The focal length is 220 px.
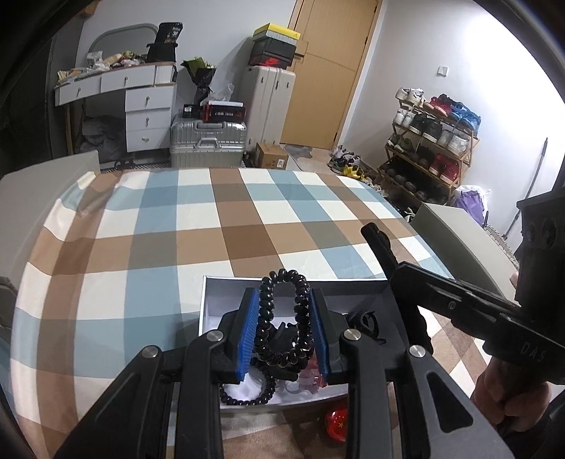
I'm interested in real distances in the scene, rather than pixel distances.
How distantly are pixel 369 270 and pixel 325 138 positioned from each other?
7.535 feet

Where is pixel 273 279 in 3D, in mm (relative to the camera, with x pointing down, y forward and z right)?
(24, 135, -6)

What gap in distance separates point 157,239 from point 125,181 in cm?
18.2

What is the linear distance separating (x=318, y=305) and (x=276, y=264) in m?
0.171

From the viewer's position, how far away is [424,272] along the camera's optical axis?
10.0cm

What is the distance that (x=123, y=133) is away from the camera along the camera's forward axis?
116.7 centimetres

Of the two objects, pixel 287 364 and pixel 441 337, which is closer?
pixel 287 364

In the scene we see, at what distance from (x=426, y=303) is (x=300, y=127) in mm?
2300

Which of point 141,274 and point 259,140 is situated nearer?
point 141,274

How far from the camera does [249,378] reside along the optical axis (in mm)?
157

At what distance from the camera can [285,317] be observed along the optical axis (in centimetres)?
20.3

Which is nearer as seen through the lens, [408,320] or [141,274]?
[408,320]

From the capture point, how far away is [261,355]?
0.113 meters

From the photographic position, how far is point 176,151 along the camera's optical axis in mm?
1112

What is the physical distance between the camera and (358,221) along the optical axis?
15.70 inches

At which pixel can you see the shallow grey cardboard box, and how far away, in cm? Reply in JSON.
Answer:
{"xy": [212, 300], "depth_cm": 17.0}

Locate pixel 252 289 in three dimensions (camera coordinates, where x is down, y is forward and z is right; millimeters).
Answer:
(26, 115, -16)

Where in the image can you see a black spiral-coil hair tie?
(284, 317)

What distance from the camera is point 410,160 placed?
51.45 inches
